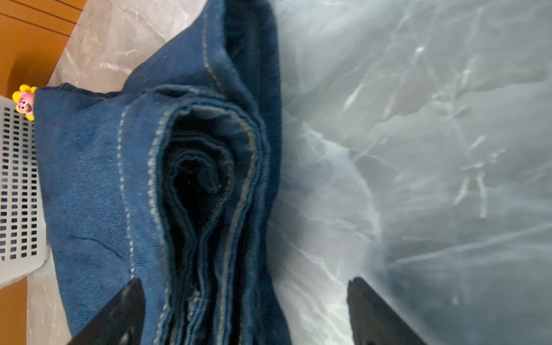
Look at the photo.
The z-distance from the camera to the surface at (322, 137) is 0.124 m.
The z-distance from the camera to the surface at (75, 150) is 0.131 m.
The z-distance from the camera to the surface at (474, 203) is 0.095 m.
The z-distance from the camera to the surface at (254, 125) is 0.109 m.
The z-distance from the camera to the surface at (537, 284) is 0.088 m.
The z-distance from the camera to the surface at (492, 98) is 0.090 m.
